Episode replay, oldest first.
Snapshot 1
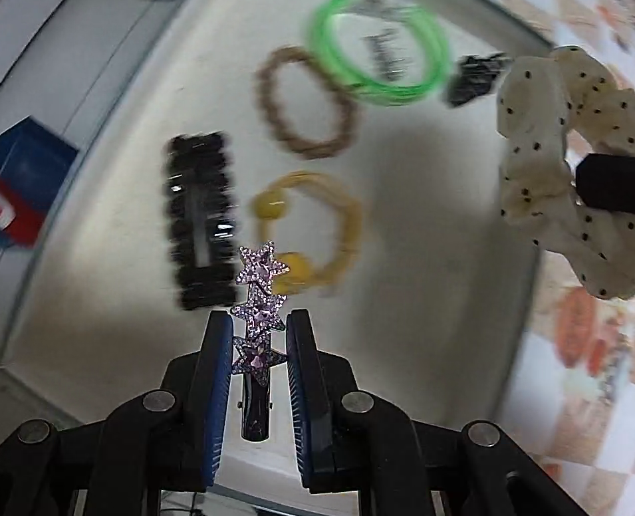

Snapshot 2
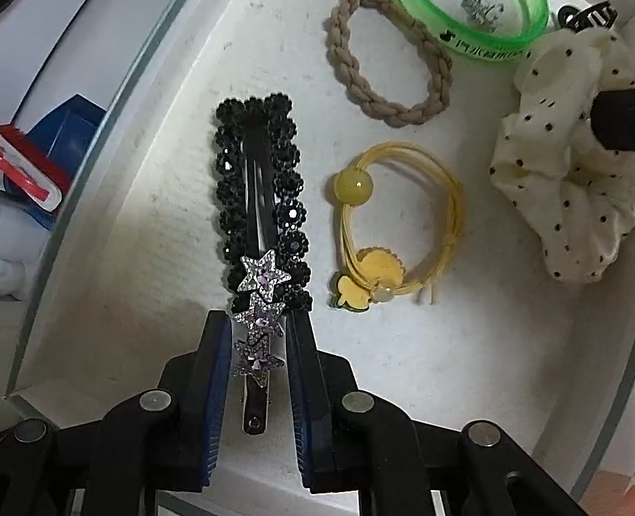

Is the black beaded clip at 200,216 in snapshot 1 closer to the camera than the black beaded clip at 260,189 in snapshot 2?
No

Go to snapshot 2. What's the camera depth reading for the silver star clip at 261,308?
About 13.4 cm

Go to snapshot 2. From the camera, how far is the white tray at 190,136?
About 14.5 cm

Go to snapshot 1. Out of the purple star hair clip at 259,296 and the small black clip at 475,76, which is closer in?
The purple star hair clip

